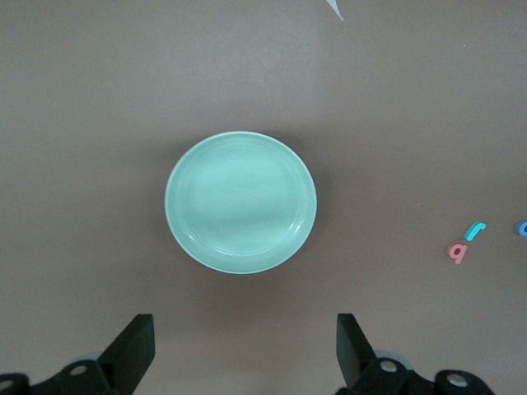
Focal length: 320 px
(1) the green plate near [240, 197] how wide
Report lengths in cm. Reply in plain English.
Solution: The green plate near [240, 197] measures 19.7 centimetres across.
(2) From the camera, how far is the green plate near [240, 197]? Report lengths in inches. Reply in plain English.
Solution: The range from the camera to the green plate near [240, 197] is 17.2 inches.
